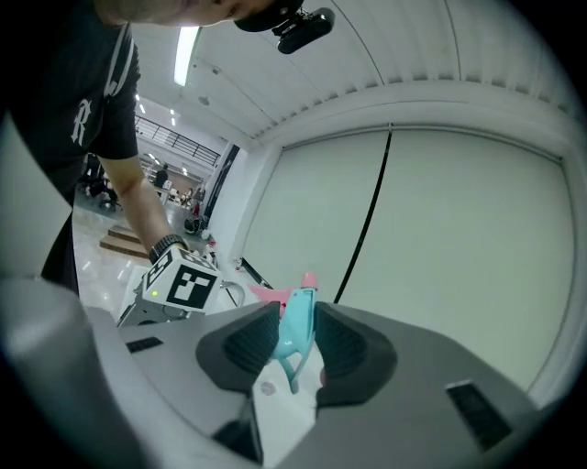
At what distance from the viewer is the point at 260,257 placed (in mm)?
1800

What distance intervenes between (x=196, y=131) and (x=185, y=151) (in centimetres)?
100.9

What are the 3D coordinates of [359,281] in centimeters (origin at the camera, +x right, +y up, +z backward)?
(44.7, -34.2, -93.6)

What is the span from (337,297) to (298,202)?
1.135m

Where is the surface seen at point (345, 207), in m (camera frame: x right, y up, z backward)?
(0.434, 0.253, -1.218)

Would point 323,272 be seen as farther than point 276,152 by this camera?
No

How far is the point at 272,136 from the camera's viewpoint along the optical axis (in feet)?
7.434

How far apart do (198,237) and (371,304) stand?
377.2cm

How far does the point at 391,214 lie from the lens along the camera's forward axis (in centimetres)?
92.7

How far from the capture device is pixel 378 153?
113.8cm

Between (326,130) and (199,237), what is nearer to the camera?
(326,130)

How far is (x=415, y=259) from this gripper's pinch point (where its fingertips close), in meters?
0.991

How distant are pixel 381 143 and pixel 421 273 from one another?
4.155 ft

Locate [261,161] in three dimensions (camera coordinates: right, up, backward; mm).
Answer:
(-680, 1385, -2381)

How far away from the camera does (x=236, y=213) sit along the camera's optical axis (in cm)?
236.9

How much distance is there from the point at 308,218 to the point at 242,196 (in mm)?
1579

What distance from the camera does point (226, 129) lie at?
7.498ft

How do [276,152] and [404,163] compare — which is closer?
[404,163]

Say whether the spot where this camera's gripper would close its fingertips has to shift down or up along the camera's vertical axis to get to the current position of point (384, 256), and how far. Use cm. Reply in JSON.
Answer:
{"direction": "down", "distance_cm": 9.5}

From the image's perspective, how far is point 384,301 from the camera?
2.533ft

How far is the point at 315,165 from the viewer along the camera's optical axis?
65.97 inches

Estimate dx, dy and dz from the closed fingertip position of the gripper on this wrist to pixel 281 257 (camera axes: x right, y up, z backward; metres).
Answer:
(-0.185, -0.209, -1.447)

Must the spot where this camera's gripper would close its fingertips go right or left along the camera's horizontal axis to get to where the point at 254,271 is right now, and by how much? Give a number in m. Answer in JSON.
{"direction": "left", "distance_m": 0.588}

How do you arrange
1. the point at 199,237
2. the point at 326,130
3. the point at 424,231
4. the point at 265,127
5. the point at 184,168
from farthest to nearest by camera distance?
the point at 184,168 > the point at 199,237 > the point at 265,127 > the point at 326,130 > the point at 424,231

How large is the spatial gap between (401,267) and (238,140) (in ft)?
11.447

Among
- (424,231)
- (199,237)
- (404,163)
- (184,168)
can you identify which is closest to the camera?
(424,231)

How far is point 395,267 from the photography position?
80.2 cm
